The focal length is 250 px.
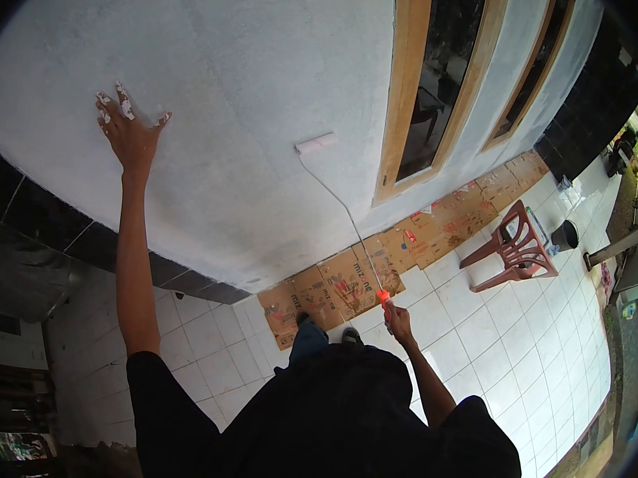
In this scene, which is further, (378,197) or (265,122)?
(378,197)

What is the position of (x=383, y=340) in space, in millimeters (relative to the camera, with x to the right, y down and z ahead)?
(419, 646, 1440)

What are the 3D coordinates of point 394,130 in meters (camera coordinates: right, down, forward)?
(0.253, -0.363, 0.734)

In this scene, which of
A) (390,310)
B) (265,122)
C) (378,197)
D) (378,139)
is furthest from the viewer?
(378,197)

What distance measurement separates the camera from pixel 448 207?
1.707 meters

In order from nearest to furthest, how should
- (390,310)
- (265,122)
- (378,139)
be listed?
(265,122)
(390,310)
(378,139)

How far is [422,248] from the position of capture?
1616 millimetres

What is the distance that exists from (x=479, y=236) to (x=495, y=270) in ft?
1.036

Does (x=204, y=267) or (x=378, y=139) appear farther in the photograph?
(x=204, y=267)

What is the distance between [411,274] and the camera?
1546 millimetres

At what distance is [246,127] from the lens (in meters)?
0.487

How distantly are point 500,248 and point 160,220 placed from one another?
61.67 inches

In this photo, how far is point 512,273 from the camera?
1.110 metres

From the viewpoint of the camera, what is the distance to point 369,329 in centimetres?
144.9

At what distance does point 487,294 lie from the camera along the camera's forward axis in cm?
146.1

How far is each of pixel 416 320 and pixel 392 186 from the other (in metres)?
0.878

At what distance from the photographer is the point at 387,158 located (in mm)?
871

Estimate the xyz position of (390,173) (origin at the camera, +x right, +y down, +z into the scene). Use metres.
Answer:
(0.304, -0.280, 0.986)

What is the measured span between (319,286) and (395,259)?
1.800 feet

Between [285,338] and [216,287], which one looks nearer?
[216,287]

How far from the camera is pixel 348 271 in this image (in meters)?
1.615

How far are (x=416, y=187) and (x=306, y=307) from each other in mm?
1015

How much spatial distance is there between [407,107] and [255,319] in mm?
1517
